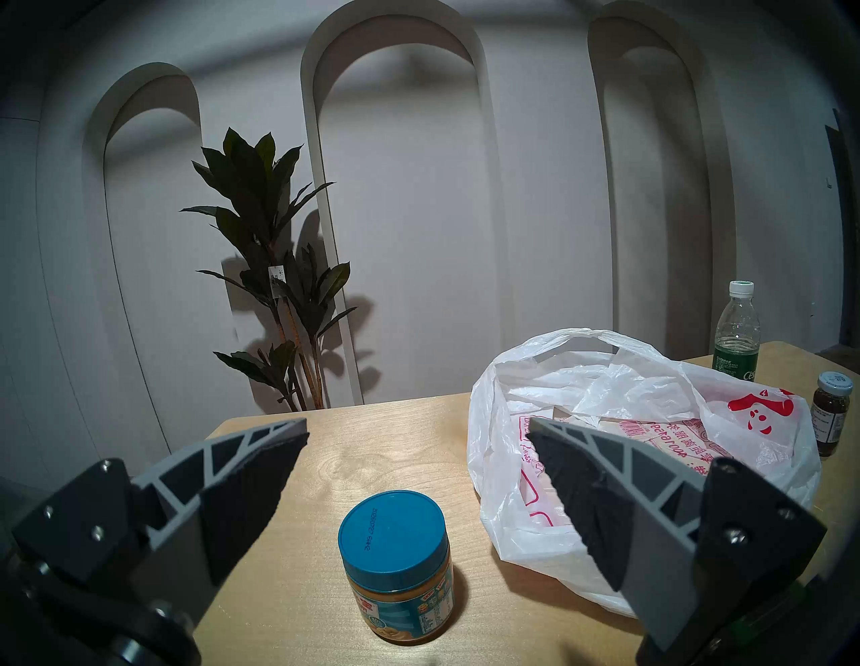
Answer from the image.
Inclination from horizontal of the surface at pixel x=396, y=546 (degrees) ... 1
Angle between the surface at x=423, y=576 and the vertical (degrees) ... 3
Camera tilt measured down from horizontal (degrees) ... 15
